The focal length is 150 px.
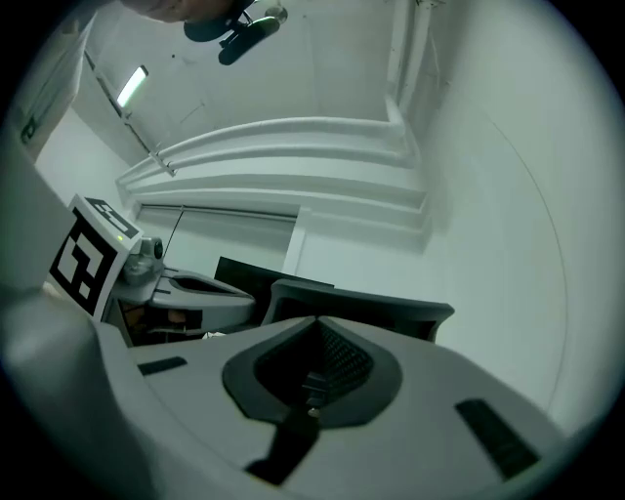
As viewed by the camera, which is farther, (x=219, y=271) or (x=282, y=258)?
(x=282, y=258)

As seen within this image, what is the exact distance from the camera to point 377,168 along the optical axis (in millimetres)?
1087

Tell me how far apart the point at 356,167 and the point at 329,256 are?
760 millimetres

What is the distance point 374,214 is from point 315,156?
62.1cm

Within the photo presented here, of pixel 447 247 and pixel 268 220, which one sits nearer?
pixel 447 247

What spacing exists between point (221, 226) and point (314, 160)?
1.151m

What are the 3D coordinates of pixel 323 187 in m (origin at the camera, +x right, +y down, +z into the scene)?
(0.072, -0.506, 1.193)

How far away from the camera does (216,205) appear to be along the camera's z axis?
1.440m

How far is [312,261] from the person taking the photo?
1052mm

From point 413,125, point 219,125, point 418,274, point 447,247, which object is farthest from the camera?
point 219,125

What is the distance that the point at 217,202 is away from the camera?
1391mm

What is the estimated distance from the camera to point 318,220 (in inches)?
44.99

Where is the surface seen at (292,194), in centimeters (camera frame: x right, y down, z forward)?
(-19.6, -45.0, 122.7)

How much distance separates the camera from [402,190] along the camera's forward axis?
1037 mm

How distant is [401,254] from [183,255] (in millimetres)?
2180

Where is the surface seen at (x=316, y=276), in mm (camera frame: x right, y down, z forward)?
(12, 209, 1016)

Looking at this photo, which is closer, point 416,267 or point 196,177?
point 416,267

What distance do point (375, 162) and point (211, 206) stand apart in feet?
5.634

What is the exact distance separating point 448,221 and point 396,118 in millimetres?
726

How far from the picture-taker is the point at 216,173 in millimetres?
1264

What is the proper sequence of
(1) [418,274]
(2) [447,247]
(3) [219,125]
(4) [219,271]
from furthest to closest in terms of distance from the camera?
(3) [219,125]
(1) [418,274]
(2) [447,247]
(4) [219,271]

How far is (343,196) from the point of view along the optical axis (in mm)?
1182

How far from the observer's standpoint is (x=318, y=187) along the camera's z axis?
1203 millimetres
